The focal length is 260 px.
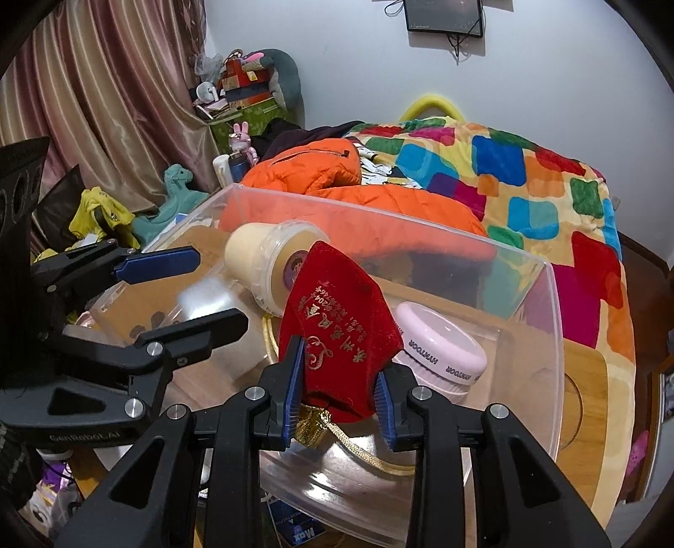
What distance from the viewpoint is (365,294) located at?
109 millimetres

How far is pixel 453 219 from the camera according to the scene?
12.62 inches

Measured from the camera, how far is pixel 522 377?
0.107 m

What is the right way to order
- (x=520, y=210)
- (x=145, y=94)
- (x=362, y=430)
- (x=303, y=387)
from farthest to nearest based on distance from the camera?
(x=145, y=94)
(x=520, y=210)
(x=362, y=430)
(x=303, y=387)

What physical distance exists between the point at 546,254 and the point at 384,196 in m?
0.343

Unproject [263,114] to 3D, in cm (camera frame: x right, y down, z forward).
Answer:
(-42.3, -101.7, 132.8)

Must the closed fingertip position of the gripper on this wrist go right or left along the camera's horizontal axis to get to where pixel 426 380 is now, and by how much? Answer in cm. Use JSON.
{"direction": "right", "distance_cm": 4.1}

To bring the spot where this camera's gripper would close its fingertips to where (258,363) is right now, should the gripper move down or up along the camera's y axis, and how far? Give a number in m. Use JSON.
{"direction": "down", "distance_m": 0.024}

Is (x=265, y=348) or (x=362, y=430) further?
(x=265, y=348)

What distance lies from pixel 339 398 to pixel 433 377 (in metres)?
0.043

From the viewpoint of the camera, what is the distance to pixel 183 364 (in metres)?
0.091

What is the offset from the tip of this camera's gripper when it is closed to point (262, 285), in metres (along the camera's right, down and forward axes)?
(-0.044, -0.033, 0.026)

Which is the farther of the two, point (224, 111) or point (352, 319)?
point (224, 111)

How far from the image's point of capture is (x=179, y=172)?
4.719 ft

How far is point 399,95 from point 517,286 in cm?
155.2

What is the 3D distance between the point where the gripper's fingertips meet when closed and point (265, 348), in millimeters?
74

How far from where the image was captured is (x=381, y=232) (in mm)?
170

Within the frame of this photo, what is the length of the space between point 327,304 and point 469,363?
0.230 ft

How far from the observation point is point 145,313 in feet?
0.714

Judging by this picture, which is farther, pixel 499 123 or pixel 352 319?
pixel 499 123

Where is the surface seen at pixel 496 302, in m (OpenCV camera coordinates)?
(0.118, 0.016, 0.160)

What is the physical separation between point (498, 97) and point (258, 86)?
4.729 ft

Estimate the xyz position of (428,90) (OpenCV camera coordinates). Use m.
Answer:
(0.546, -1.070, 1.107)

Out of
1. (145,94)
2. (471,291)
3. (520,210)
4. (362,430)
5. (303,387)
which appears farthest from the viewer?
(145,94)

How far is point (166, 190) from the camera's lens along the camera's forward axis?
4.867 ft

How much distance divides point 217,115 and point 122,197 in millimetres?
815

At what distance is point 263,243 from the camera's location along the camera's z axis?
6.21 inches
